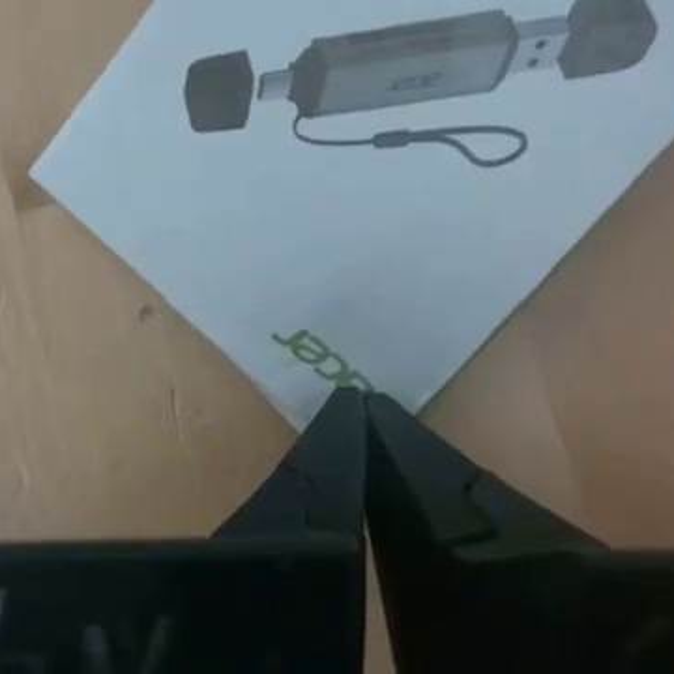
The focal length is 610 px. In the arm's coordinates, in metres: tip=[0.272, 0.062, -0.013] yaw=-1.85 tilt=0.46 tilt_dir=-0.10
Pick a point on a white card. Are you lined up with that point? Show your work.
White card: at (345, 259)
Going straight down, the gripper lands at: (367, 438)
Gap right in the image ~ -0.004 m
Gap up in the image ~ 0.031 m
Image right, in the arm's axes = (cos(yaw), sin(yaw)) = (cos(-1.85), sin(-1.85)) = (-0.276, -0.961)
Image up, in the arm's axes = (-sin(yaw), cos(yaw)) = (0.961, -0.276)
Move = gap right * image right + gap up * image up = -0.004 * (-0.276, -0.961) + 0.031 * (0.961, -0.276) = (0.031, -0.005) m
Target = tip + move = (0.272, 0.062) + (0.031, -0.005) = (0.303, 0.057) m
Distance to move = sqrt(0.031**2 + (-0.005)**2) = 0.031 m
Lined up (within 0.02 m)? 0.031 >= 0.02, so no
